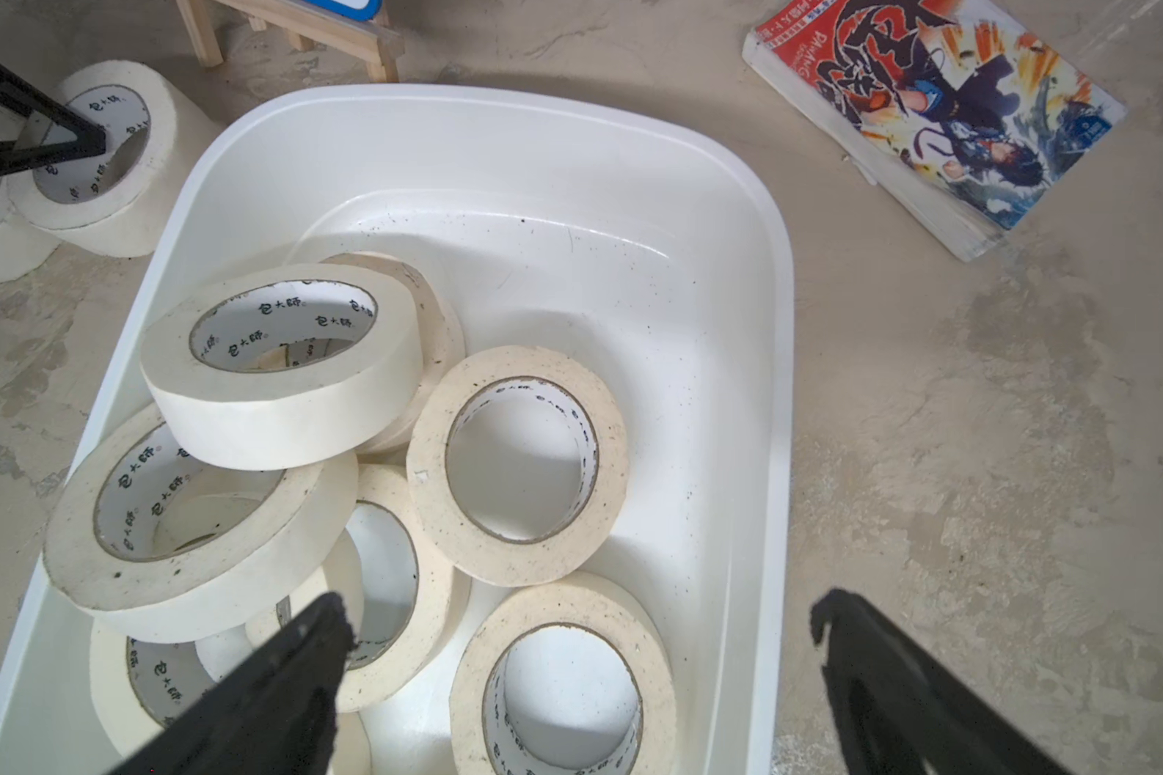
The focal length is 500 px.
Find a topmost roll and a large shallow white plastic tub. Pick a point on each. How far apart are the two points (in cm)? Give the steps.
Topmost roll: pixel (99, 200), depth ~ 31.7 cm
Large shallow white plastic tub: pixel (598, 237), depth ~ 34.5 cm
Difference across the image ~ 32.2 cm
Depth difference = 34.5 - 31.7 = 2.8 cm
Distance = sqrt(difference across the image**2 + depth difference**2) = sqrt(32.2**2 + 2.8**2) = 32.3 cm
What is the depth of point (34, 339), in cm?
36.4
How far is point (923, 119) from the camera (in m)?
0.33
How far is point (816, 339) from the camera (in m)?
0.32
